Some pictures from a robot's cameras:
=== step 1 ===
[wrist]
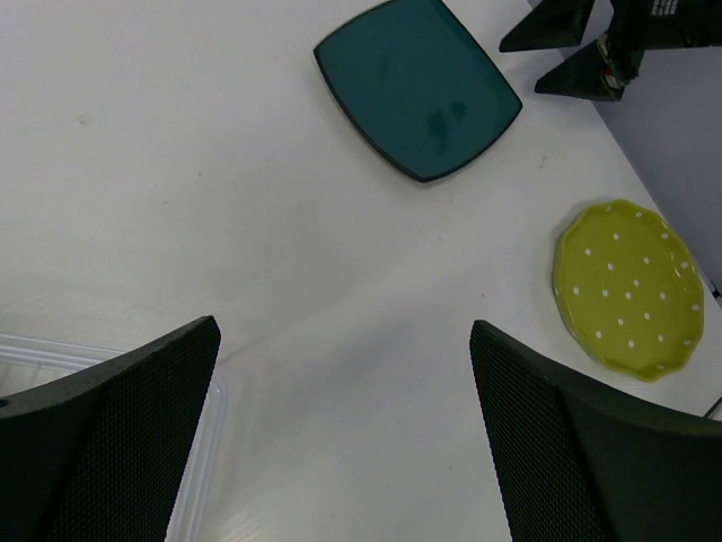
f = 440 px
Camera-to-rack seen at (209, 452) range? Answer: 33.4 cm or so.
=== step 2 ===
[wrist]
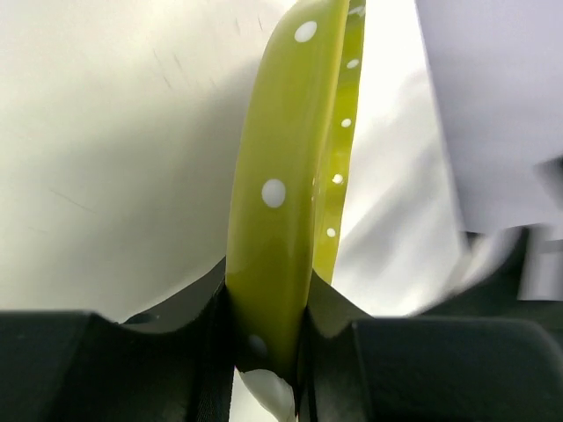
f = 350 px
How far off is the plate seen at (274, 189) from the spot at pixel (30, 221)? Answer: Roughly 11.7 cm in a straight line.
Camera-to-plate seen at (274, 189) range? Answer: Around 8.2 cm.
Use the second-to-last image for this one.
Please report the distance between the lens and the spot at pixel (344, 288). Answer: The spot at pixel (344, 288) sits about 39.2 cm away.
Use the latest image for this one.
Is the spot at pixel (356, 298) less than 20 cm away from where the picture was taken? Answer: No.
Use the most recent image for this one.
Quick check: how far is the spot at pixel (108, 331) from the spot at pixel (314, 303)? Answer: Estimated: 5.6 cm.
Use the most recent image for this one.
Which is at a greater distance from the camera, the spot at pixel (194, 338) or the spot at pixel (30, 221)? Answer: My answer is the spot at pixel (30, 221).
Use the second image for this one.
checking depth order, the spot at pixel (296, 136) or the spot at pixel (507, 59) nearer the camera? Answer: the spot at pixel (296, 136)
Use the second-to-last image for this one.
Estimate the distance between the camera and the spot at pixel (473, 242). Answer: Approximately 44.0 cm.
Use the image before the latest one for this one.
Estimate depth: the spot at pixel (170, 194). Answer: Looks like 36.6 cm.
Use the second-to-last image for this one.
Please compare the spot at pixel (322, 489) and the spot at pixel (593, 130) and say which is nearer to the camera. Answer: The spot at pixel (322, 489) is closest.
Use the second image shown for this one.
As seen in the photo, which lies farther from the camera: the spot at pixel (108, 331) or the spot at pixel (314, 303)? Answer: The spot at pixel (314, 303), it's more distant.
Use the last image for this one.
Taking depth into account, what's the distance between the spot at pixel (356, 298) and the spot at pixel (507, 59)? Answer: About 30.2 cm.
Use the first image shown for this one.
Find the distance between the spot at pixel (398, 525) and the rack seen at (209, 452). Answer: Estimated: 16.6 cm.
